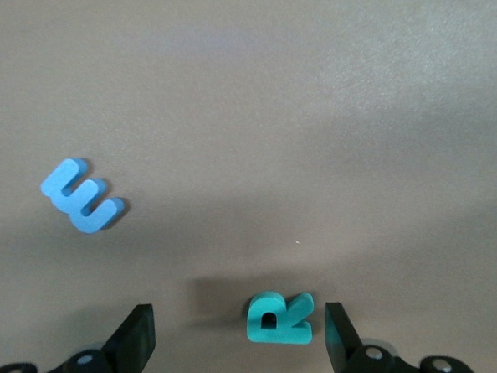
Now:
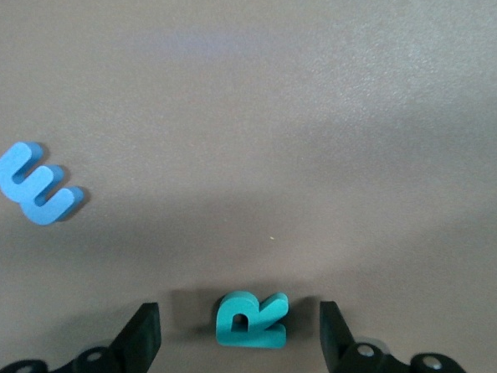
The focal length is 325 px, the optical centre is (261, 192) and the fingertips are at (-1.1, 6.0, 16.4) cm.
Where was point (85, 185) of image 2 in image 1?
[126, 196]
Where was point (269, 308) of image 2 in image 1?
[296, 307]
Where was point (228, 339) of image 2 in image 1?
[258, 335]
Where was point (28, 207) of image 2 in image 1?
[76, 217]
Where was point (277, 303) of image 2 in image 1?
[303, 302]
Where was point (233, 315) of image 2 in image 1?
[262, 314]
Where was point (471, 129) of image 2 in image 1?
[474, 125]
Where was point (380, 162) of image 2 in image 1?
[387, 158]
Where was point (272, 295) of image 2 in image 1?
[297, 295]
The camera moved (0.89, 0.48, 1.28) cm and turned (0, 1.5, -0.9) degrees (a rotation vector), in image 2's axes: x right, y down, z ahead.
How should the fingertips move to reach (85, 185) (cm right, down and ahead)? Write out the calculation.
Match in image 1: (126, 196)
Lens distortion: small
Without the rotation = (126, 196) rotated by (0, -1.5, 0.9) degrees = (116, 194)
Disparity in x = 116 - 85 = 31 px
Pixels from centre = 116 - 261 = -145 px
Depth = (focal length × move right - pixels from centre × move ahead) / disparity = (325 × 0.89 - (-145) × 1.28) / 31 = (289.25 - (-185.6)) / 31 = 474.85 / 31 = 15.3 cm
Right of the camera = (x - centre x) × depth / focal length = (85 - 261) × 15.3 / 325 = -8.3 cm
Down from the camera = (y - centre y) × depth / focal length = (185 - 192) × 15.3 / 325 = -0.3 cm
From the fingertips = (right, down, depth) - fingertips = (-8.3, -0.3, 15.3) - (-1.1, 6.0, 16.4) = (-7.2, -6.3, -1.1) cm
Would closing now pinch that exact spot? no
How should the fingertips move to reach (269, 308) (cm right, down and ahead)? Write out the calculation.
Match in image 1: (296, 307)
Lens distortion: small
Without the rotation = (296, 307) rotated by (0, -1.5, 0.9) degrees = (286, 307)
Disparity in x = 286 - 269 = 17 px
Pixels from centre = 286 - 261 = 25 px
Depth = (focal length × move right - pixels from centre × move ahead) / disparity = (325 × 0.89 - 25 × 1.28) / 17 = (289.25 - 32) / 17 = 257.25 / 17 = 15.1 cm
Right of the camera = (x - centre x) × depth / focal length = (269 - 261) × 15.1 / 325 = 0.4 cm
Down from the camera = (y - centre y) × depth / focal length = (308 - 192) × 15.1 / 325 = 5.4 cm
From the fingertips = (right, down, depth) - fingertips = (0.4, 5.4, 15.1) - (-1.1, 6.0, 16.4) = (1.5, -0.6, -1.3) cm
Would closing now pinch that exact spot? yes
